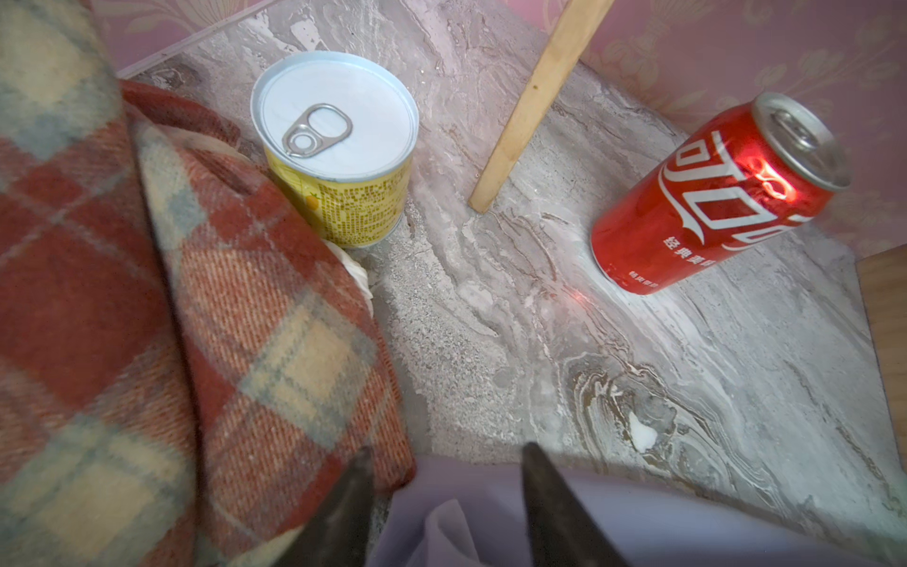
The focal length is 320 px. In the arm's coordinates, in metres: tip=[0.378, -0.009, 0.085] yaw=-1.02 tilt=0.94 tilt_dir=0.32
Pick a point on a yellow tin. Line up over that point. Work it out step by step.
Yellow tin: at (339, 147)
Spot straight below the gripper: (417, 452)
Gap right in the picture ≈ -0.048 m
Gap up in the picture ≈ 0.117 m
Picture right, in the arm's axes = (cos(yaw), sin(yaw)) = (cos(-1.02), sin(-1.02)) = (0.523, -0.852)
Picture up, in the arm's axes = (-sin(yaw), cos(yaw)) = (0.852, 0.523)
Move = gap right × picture right + gap up × picture up = -0.048 × (0.523, -0.852) + 0.117 × (0.852, 0.523) = (0.075, 0.102) m
Target = tip + move = (0.378, -0.009) + (0.075, 0.102) = (0.453, 0.093) m
Distance to move = √(0.075² + 0.102²) = 0.127 m
Lined up to begin with (within 0.02 m)? 0.127 ≥ 0.02, so no
